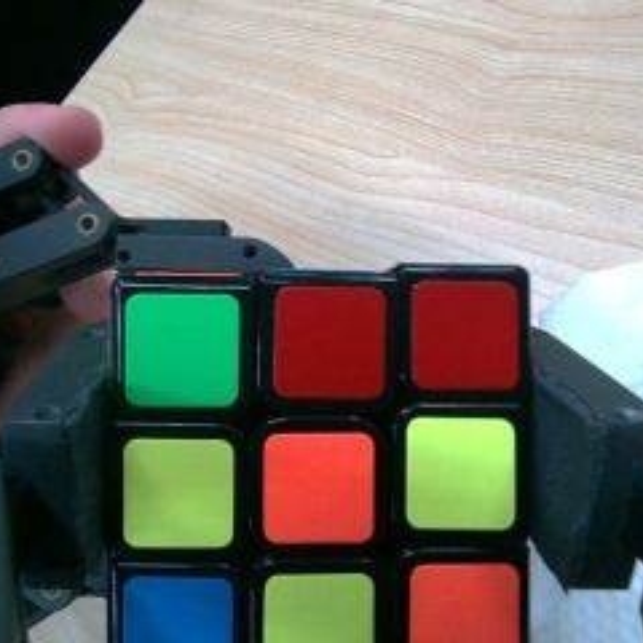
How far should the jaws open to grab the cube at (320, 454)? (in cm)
Approximately 1.6cm

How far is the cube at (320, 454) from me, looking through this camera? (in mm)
Approximately 82mm

